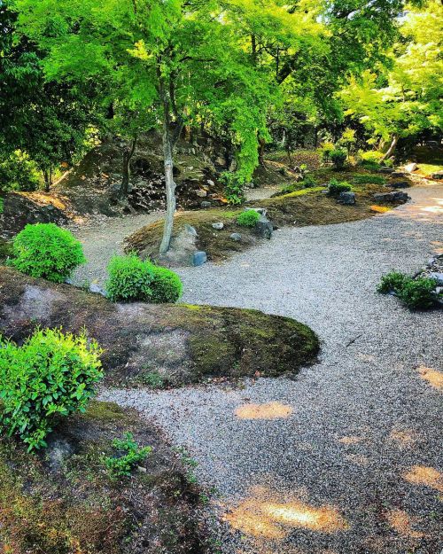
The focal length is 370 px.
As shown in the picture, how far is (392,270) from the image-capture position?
8875mm

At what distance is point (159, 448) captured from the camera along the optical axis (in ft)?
12.2

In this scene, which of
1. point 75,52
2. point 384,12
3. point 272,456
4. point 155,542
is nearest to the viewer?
point 155,542

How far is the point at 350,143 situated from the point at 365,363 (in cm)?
2744

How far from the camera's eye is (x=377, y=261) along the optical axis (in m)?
10.1

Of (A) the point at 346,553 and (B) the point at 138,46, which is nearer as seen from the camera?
(A) the point at 346,553

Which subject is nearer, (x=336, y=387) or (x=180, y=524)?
(x=180, y=524)

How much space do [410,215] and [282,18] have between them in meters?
9.31

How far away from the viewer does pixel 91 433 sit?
3.54 metres

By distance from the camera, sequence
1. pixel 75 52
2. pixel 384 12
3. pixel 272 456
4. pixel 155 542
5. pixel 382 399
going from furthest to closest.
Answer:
pixel 384 12 > pixel 75 52 > pixel 382 399 > pixel 272 456 > pixel 155 542

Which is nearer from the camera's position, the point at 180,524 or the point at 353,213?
the point at 180,524

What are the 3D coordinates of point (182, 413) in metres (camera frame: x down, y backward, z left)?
(1.65, -4.43, 0.48)

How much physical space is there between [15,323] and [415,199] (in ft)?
57.2

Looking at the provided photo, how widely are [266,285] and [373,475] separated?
5591 mm

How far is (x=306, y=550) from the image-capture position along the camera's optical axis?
2793 millimetres

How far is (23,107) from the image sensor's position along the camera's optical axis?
12297 mm

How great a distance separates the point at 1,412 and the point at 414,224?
13905mm

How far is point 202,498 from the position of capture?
3217mm

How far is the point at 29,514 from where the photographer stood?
268 centimetres

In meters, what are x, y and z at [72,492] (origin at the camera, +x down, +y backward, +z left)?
(1.70, -2.89, 1.18)

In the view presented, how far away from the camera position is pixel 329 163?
2781cm

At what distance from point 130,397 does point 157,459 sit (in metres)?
1.34

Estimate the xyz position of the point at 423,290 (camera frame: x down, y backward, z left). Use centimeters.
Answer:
(26, -710, -390)
